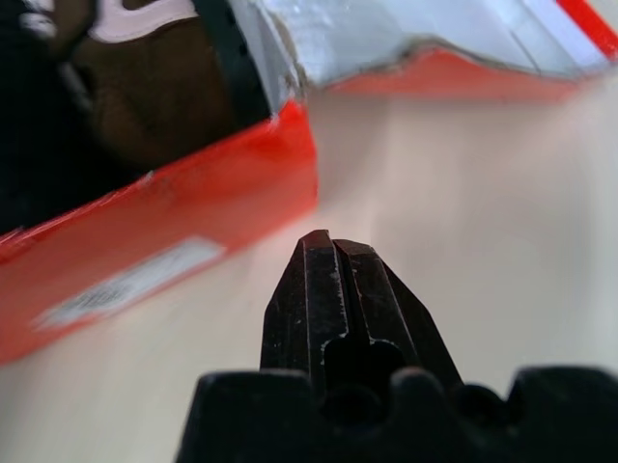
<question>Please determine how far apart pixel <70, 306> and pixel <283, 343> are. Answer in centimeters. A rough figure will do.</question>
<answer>About 10 cm.</answer>
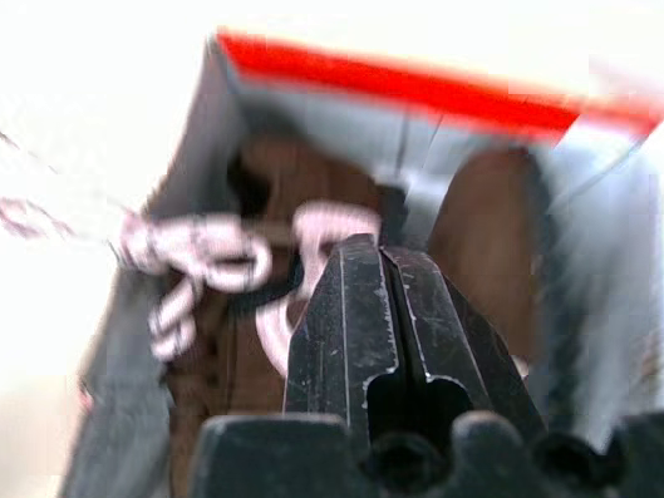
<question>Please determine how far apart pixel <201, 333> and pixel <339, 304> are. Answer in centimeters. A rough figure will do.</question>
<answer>About 10 cm.</answer>
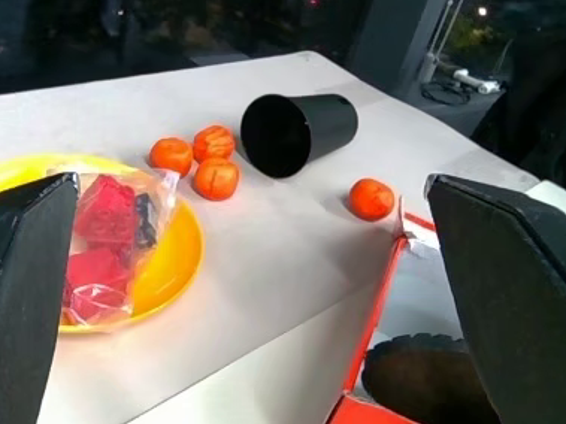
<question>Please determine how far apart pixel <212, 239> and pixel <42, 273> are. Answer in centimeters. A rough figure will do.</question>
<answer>About 40 cm.</answer>
